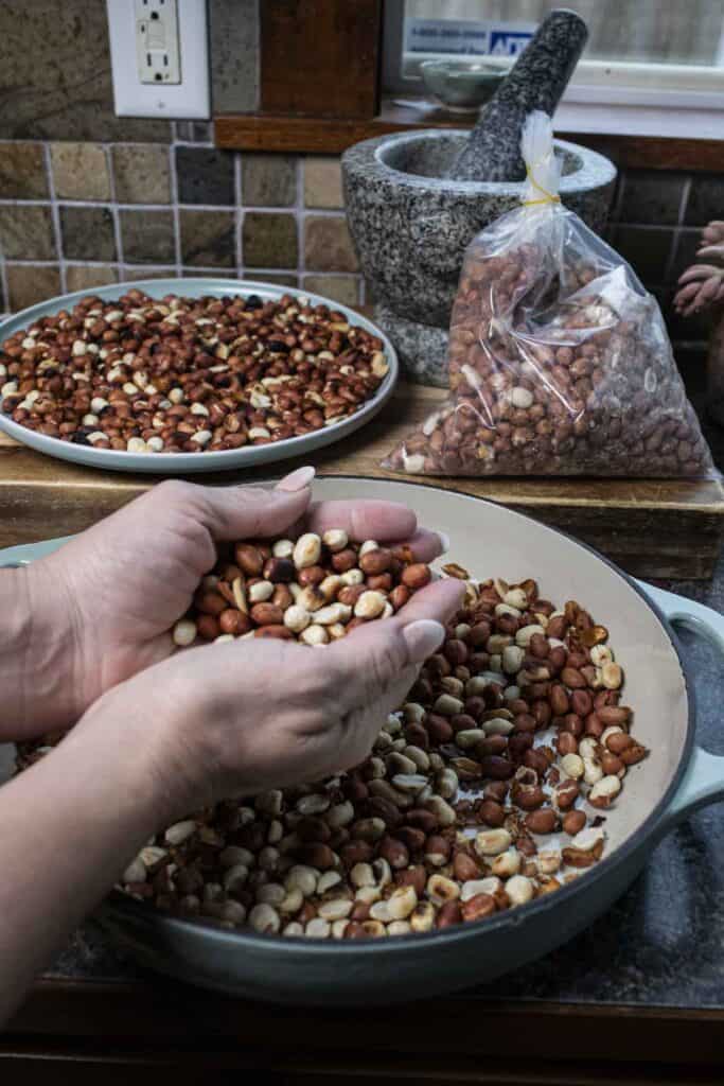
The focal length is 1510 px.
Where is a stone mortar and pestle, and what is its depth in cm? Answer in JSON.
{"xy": [459, 195], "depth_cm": 106.8}
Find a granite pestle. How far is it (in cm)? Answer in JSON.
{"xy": [521, 100], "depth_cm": 109.6}
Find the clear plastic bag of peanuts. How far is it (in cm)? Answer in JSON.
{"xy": [555, 353], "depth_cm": 101.4}
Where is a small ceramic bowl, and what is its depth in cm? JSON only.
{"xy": [461, 82], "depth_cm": 125.7}
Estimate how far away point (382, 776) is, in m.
0.83
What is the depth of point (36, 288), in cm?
134.8
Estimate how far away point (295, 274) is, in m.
1.33
